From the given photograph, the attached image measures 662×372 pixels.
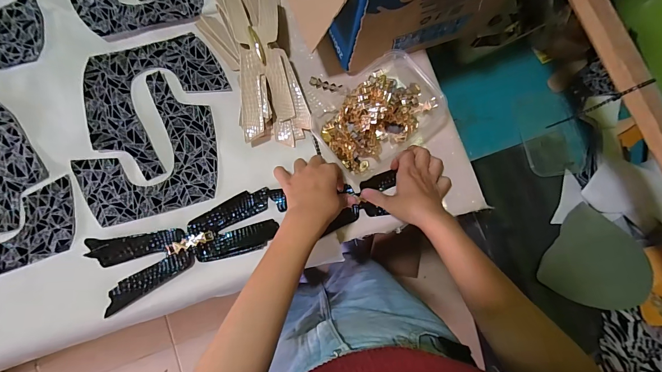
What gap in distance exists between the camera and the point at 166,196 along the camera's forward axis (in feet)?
1.466

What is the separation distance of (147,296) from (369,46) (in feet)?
1.439

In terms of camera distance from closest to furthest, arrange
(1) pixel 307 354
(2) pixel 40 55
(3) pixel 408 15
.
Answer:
(1) pixel 307 354, (3) pixel 408 15, (2) pixel 40 55

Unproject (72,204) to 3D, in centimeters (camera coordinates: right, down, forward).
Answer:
(-34.3, 2.5, 43.6)

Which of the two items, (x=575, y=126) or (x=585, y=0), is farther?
(x=575, y=126)

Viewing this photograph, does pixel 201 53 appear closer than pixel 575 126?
Yes

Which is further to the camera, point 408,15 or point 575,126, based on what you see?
point 575,126

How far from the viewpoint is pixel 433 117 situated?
1.594 ft

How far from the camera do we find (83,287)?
424 millimetres

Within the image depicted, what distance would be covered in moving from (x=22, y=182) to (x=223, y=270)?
0.926ft

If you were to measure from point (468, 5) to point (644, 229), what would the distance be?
52.2cm

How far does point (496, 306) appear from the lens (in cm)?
31.5

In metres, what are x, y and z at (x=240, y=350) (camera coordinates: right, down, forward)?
(-0.076, 0.139, 0.277)

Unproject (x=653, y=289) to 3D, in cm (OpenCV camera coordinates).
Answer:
(55.1, 17.7, 56.1)

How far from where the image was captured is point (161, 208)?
0.443 metres

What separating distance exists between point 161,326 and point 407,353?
42.35 inches

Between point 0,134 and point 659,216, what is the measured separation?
1028 mm

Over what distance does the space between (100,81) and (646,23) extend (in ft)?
3.095

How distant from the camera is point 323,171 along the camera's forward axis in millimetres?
414

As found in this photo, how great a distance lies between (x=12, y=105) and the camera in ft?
1.404

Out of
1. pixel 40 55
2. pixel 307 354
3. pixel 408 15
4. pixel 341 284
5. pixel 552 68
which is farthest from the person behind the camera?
pixel 552 68

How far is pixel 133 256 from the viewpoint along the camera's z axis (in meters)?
0.428

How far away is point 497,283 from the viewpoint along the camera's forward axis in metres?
0.327
